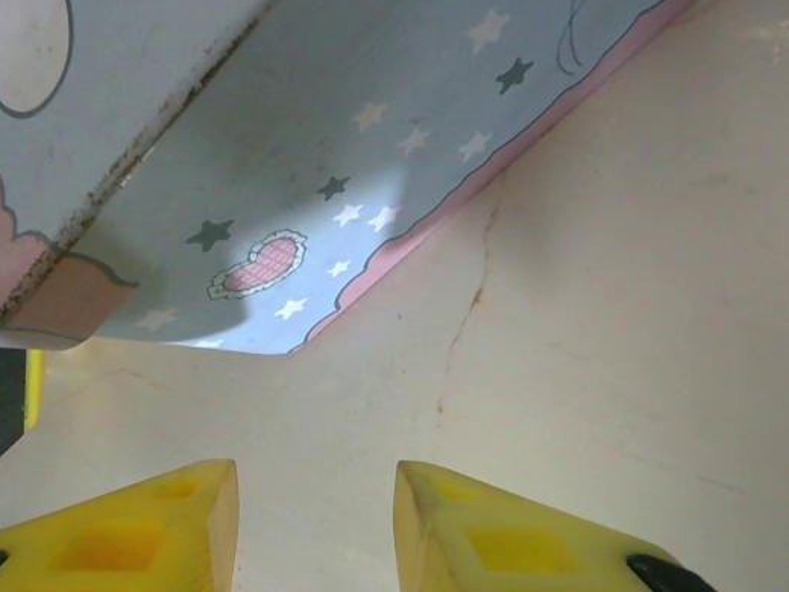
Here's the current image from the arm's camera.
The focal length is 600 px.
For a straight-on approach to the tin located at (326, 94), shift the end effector 0 centimetres to the right and 6 centimetres up.
